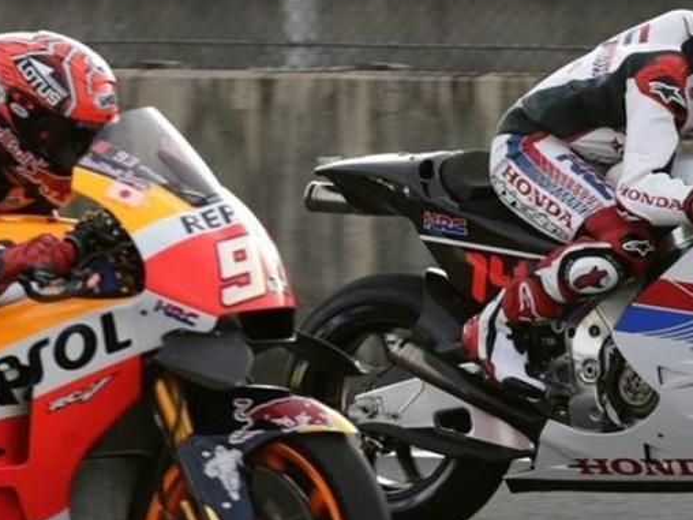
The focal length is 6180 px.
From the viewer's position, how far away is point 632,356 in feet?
61.8

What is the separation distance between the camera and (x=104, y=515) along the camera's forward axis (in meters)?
14.4

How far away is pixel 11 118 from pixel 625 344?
15.4 ft

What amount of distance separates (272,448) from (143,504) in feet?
1.70

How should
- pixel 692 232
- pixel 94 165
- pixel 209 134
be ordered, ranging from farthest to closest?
pixel 209 134
pixel 692 232
pixel 94 165

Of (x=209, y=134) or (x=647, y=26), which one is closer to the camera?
(x=647, y=26)

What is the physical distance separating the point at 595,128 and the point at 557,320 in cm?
82

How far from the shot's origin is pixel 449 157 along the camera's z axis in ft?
66.6

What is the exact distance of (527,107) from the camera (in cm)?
2001

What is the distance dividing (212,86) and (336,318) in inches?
249

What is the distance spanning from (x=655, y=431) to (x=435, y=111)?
284 inches

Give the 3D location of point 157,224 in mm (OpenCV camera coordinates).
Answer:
(-426, -80, 13938)

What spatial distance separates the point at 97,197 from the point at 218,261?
0.34 m

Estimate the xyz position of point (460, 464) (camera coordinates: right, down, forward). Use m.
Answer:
(0.37, 0.66, 19.85)

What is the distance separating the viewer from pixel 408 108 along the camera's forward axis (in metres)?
26.0

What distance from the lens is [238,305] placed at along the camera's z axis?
45.6 feet

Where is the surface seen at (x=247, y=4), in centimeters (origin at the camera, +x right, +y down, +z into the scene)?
(-43, -111, 2697)

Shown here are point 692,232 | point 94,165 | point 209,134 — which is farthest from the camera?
point 209,134

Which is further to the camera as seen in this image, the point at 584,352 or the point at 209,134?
the point at 209,134

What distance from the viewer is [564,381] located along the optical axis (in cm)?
1914

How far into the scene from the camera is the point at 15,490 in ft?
46.9

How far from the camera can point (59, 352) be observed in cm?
1418

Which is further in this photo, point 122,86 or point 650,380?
point 122,86
